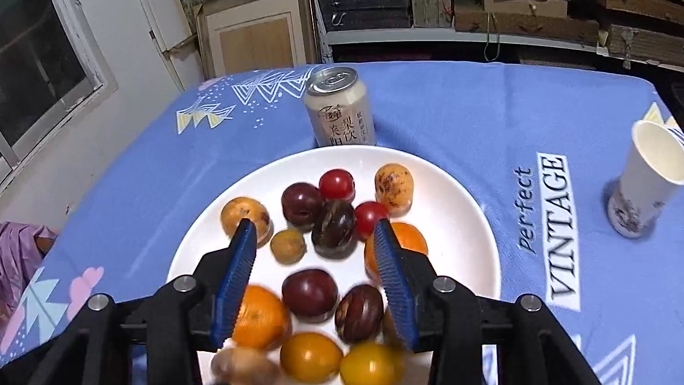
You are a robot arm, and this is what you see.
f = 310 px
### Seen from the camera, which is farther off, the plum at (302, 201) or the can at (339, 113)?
the can

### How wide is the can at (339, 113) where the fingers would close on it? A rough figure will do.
~6 cm

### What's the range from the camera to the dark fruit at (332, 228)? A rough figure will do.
~22 cm

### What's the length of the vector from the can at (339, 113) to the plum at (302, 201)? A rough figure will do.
~9 cm

